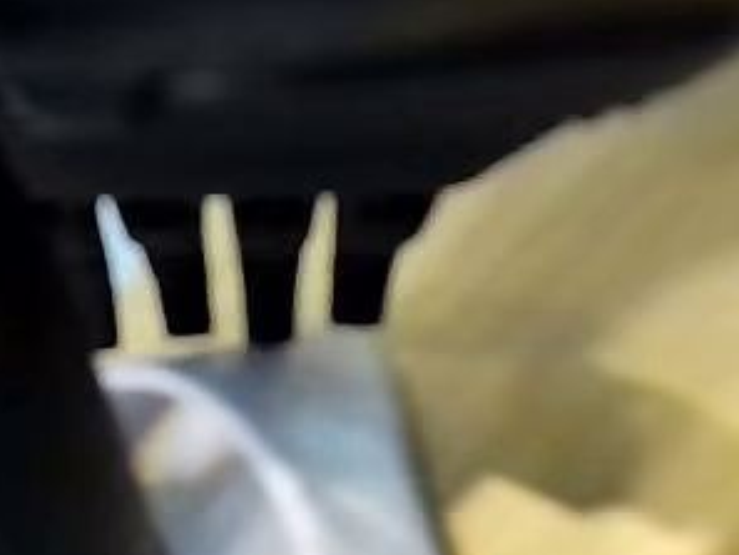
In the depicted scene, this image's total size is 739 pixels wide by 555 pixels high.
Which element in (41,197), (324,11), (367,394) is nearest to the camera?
(324,11)

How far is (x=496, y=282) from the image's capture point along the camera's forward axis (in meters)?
0.181

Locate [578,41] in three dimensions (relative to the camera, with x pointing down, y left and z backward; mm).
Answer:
(-16, -14, -56)

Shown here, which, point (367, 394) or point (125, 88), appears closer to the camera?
point (125, 88)

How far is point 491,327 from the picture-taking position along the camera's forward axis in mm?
170

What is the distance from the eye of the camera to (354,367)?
0.145 meters

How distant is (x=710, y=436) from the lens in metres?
0.110

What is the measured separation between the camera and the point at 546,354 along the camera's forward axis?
5.92 inches

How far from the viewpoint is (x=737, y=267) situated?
0.128m

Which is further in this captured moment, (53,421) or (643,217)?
(643,217)

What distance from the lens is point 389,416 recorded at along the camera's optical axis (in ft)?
0.446

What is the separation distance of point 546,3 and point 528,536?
94mm

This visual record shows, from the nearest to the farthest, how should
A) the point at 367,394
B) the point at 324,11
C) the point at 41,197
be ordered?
the point at 324,11
the point at 41,197
the point at 367,394

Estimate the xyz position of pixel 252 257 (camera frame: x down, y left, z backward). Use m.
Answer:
(-0.003, 0.020, -0.126)

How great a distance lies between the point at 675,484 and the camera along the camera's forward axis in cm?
10.9

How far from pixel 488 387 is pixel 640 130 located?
0.212 feet

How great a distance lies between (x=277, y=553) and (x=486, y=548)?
3.6 centimetres

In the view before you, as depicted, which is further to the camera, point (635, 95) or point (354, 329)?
point (354, 329)

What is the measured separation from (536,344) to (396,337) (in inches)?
2.01

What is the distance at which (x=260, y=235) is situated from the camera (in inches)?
4.65

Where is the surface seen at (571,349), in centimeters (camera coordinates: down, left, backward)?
(1.4, -3.7, -14.6)

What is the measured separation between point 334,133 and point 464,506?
9.6 cm
